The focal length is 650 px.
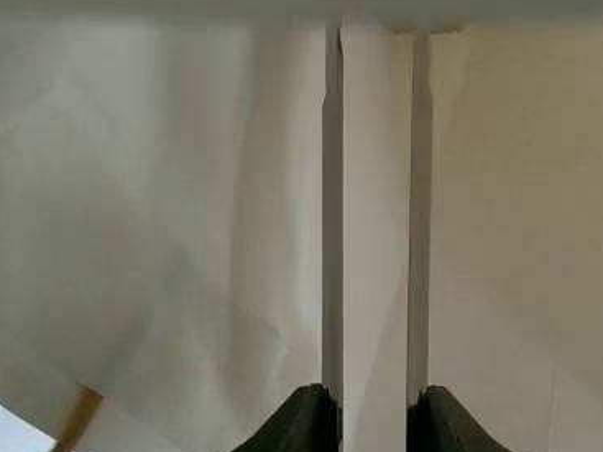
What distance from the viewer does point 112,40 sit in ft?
0.593

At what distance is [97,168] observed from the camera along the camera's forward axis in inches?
7.67

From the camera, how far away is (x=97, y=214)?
19.7cm

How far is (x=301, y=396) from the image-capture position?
0.121m

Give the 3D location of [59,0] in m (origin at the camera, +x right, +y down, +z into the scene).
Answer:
(-0.057, -0.053, 0.166)

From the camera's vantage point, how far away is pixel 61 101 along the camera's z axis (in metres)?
0.181

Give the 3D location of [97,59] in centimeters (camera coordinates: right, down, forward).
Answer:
(-5.3, -4.3, 18.1)

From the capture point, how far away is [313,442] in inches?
4.14

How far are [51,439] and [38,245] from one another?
0.274 ft

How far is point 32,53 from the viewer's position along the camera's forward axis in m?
0.169

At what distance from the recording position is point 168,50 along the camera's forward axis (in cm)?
19.0

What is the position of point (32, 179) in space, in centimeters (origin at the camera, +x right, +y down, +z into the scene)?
(-7.2, -1.2, 18.4)

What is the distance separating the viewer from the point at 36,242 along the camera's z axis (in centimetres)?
19.1
